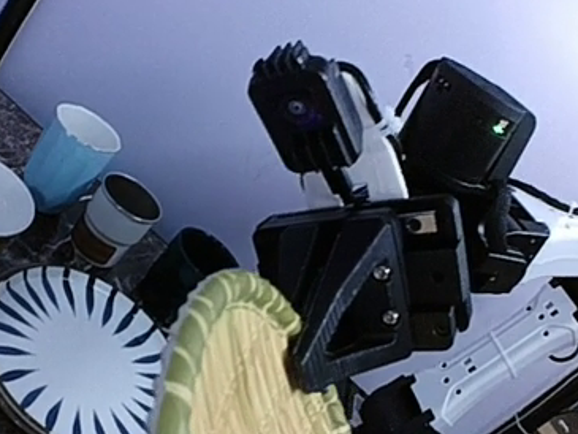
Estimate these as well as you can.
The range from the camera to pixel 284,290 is 21.4 cm.
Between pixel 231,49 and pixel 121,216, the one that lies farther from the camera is pixel 231,49.
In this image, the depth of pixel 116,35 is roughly 73.4 cm.
